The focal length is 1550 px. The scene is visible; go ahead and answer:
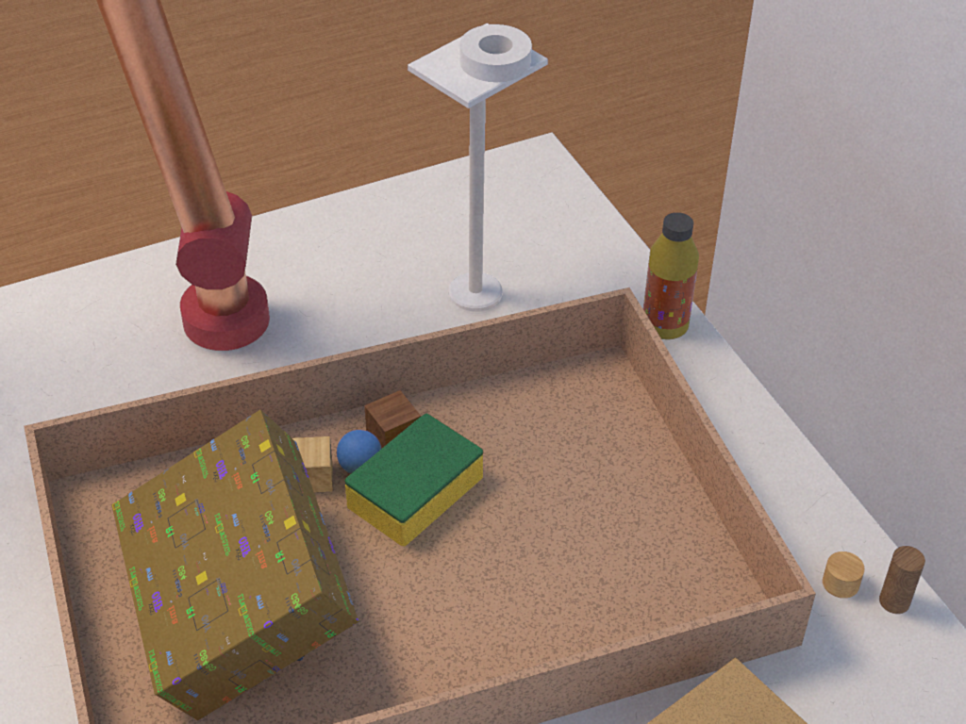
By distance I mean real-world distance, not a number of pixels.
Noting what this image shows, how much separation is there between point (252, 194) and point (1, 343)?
5.502ft

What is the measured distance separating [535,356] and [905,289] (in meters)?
0.48

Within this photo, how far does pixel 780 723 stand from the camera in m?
1.23

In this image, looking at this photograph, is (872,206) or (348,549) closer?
(348,549)

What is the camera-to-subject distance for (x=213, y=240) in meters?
1.50

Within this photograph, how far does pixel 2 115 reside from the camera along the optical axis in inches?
134.93

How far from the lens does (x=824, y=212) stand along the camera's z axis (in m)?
1.88

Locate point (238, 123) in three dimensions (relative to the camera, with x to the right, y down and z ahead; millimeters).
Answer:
(-539, -525, 3415)

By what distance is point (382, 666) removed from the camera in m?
1.32

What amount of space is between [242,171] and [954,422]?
6.285 ft

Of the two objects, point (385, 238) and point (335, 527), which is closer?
point (335, 527)

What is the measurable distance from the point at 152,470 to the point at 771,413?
1.992 feet

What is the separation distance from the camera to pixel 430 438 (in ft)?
4.77

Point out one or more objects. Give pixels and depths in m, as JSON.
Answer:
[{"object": "bottle", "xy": [672, 277], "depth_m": 1.553}]

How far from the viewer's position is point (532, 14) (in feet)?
12.27

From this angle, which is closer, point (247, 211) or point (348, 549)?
point (348, 549)

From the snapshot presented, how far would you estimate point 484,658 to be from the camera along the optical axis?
4.362 ft

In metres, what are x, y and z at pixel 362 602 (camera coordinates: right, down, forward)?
(-0.106, 0.213, 1.369)
